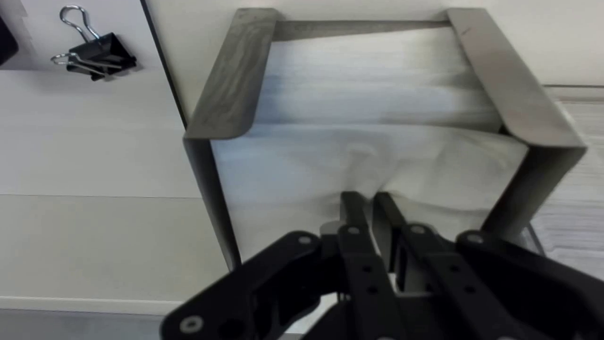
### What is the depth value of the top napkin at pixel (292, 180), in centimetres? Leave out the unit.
15.4

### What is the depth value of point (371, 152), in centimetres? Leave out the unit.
14.3

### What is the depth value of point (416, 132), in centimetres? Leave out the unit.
13.5

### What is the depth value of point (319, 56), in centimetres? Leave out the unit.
17.6

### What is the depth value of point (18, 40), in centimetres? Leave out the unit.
20.9

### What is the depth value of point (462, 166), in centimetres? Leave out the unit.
14.4

